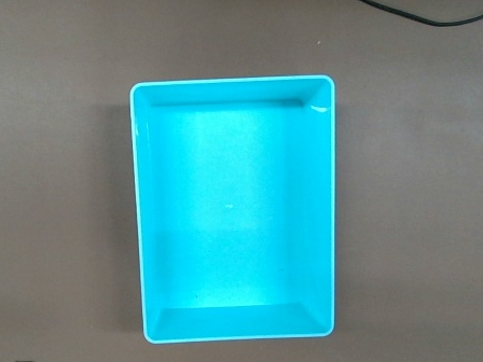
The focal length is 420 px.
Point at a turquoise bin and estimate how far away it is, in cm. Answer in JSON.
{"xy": [235, 153], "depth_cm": 59.1}
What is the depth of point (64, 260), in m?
0.62
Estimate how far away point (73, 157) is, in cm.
59.8
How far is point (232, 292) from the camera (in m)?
0.62
